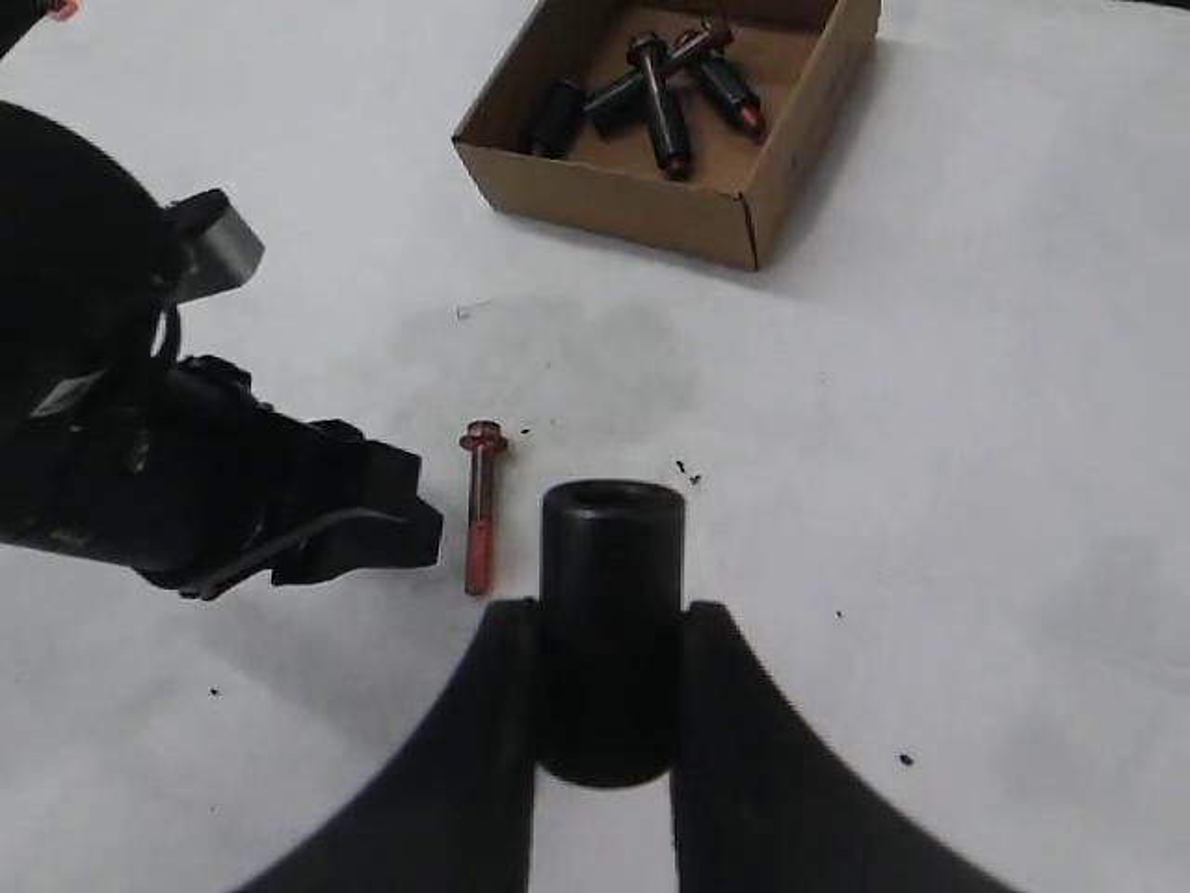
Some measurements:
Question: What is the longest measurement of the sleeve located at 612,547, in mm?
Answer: 35 mm

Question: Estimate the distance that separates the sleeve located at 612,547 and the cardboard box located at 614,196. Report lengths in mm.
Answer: 328 mm

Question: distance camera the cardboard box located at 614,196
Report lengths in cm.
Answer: 41.2 cm

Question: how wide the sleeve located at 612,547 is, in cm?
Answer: 1.6 cm

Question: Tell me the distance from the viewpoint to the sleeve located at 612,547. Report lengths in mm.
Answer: 104 mm

